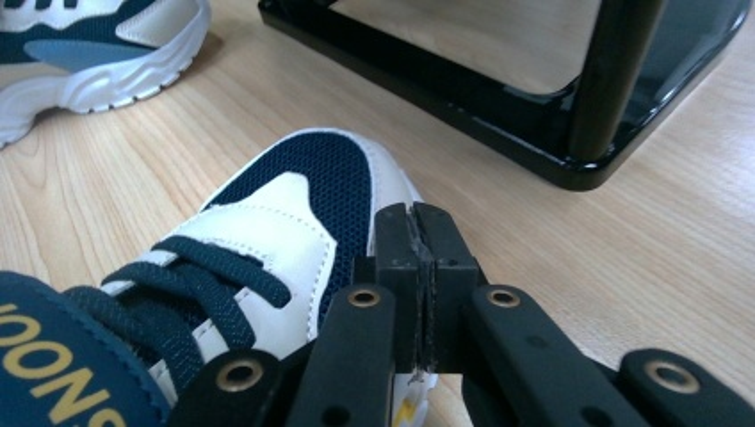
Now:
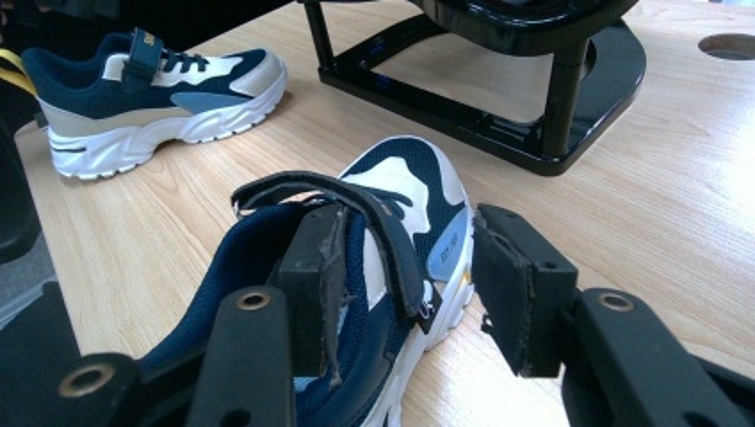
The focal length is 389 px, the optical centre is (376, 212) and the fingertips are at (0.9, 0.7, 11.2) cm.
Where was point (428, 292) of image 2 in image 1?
out of view
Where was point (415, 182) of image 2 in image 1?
[315, 233]
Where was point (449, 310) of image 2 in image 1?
out of view
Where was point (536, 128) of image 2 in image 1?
[562, 106]
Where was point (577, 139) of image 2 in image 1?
[630, 128]
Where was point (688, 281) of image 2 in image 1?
out of view
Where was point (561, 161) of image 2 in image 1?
[600, 167]
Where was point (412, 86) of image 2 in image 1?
[383, 32]
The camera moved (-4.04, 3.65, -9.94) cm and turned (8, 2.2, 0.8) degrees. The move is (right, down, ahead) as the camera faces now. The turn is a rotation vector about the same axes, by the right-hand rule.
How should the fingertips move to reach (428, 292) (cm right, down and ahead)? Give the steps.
In image 1: out of view, so can't triangulate
Depth: about 14.8 cm
Right of the camera = (x - centre x) * depth / focal length = (428 - 376) * 14.8 / 389 = 2.0 cm
Down from the camera = (y - centre y) * depth / focal length = (292 - 212) * 14.8 / 389 = 3.0 cm
Offset = (right, down, depth) - fingertips = (2.0, 3.0, 14.8) - (0.9, 0.7, 11.2) = (1.1, 2.3, 3.6) cm
If I closed now, would that point be between the fingertips? no
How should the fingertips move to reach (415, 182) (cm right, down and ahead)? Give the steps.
In image 1: (315, 233)
Lens distortion: small
With the camera's turn undone = (315, 233) rotated by (-8, -2.2, -0.8) degrees = (299, 290)
Disparity in x = 299 - 415 = -116 px
Pixels from centre = 299 - 376 = -77 px
Depth = (focal length * move right - pixels from centre * move ahead) / disparity = (389 * (-4.04) - (-77) * (-9.94)) / (-116) = (-1571.56 - 765.38) / (-116) = -2336.94 / (-116) = 20.1 cm
Right of the camera = (x - centre x) * depth / focal length = (415 - 376) * 20.1 / 389 = 2.0 cm
Down from the camera = (y - centre y) * depth / focal length = (182 - 212) * 20.1 / 389 = -1.6 cm
Offset = (right, down, depth) - fingertips = (2.0, -1.6, 20.1) - (0.9, 0.7, 11.2) = (1.1, -2.3, 8.9) cm
If I closed now, would that point be between the fingertips? no
